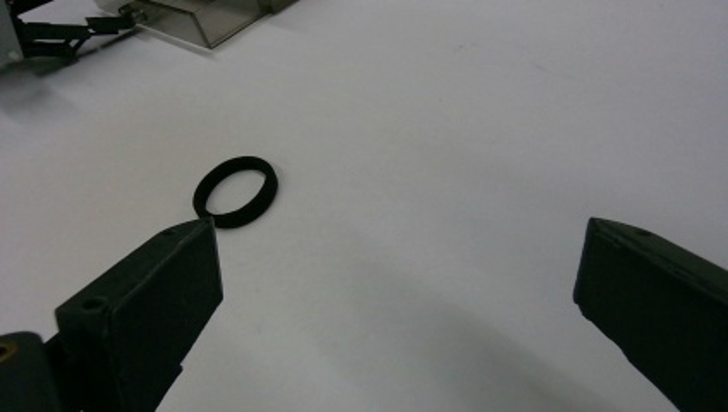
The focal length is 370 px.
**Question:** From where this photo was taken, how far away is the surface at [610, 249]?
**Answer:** The depth is 8.0 cm.

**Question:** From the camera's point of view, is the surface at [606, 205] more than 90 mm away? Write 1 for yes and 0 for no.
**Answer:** 1

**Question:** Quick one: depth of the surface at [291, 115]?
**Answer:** Roughly 24.3 cm from the viewpoint.

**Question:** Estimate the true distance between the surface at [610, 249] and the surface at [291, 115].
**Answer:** Roughly 20.3 cm in a straight line.

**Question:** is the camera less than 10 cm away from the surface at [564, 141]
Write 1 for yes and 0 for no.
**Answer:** 0

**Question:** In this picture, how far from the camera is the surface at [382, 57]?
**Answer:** Estimated at 27.0 cm.

